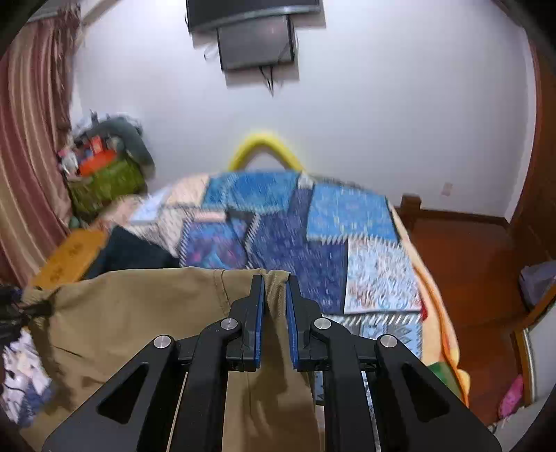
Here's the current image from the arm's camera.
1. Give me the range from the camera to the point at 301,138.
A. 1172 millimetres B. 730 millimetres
A. 1172 millimetres
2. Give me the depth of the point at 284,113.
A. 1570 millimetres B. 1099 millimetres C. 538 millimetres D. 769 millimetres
B. 1099 millimetres
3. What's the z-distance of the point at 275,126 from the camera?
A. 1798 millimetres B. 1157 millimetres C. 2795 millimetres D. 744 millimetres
B. 1157 millimetres
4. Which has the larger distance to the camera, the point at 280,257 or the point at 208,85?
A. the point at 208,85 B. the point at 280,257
A. the point at 208,85
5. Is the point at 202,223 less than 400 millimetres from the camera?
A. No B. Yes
A. No
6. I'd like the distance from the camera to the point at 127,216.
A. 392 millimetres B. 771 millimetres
B. 771 millimetres
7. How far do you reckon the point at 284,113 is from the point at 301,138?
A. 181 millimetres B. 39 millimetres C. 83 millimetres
A. 181 millimetres
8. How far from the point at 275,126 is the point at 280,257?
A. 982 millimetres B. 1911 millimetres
A. 982 millimetres
